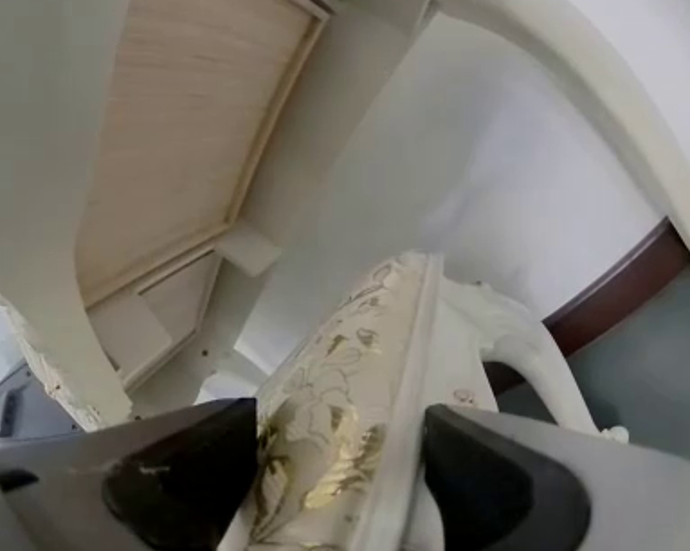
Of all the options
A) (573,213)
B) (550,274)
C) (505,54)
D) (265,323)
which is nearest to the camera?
(505,54)

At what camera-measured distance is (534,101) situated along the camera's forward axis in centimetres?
28.2

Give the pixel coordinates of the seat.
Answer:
(334, 427)

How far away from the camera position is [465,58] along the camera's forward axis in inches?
10.85

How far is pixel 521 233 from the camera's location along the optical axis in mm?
378

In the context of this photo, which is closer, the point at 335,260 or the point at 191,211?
the point at 191,211

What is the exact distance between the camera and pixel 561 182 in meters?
0.322

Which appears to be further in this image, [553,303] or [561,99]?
[553,303]

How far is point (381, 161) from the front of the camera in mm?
378

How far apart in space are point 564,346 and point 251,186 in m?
0.643

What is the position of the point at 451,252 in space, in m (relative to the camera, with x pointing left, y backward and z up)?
(-0.175, -0.432, 0.037)

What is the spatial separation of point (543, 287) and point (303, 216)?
42.6 cm

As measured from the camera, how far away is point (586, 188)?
1.015 feet

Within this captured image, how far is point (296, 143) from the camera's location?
370mm

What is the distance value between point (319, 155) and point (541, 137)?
0.314 m

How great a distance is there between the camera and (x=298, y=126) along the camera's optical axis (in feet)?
1.170

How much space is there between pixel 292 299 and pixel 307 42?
1.504 feet

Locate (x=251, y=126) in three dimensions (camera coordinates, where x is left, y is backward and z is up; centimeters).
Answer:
(11.8, -30.9, 18.9)
